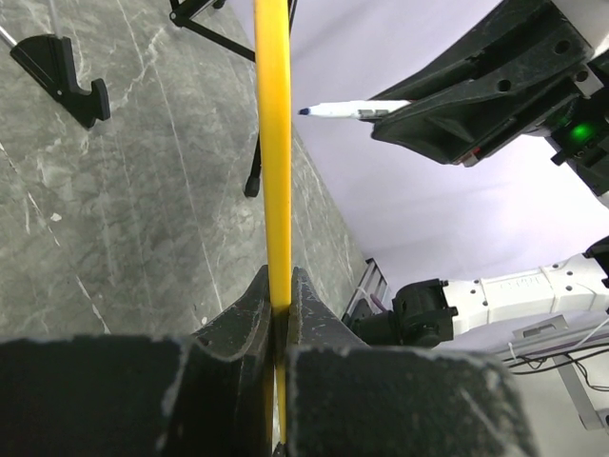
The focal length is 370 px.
Could you estimate how far pixel <459, 31> is from the camera?
A) 1.500 m B) 0.141 m C) 0.310 m D) 0.682 m
D)
How far does pixel <370, 342> lie from the point of view of this shot?
A) 0.547 m B) 0.293 m
A)
Which is farther out, pixel <16, 203> or pixel <47, 390>?
A) pixel <16, 203> B) pixel <47, 390>
A)
How far away does pixel <466, 321> sit from the point where this was shot?
A) 0.487 m B) 0.839 m C) 1.443 m D) 0.283 m
A)
What is the distance between the camera and pixel <536, 322>?
A) 0.072 m B) 0.343 m C) 0.157 m D) 0.750 m
D)
Estimate the distance from the camera to pixel <186, 37>.
A) 1.318 m B) 0.530 m C) 0.836 m D) 0.336 m
B)
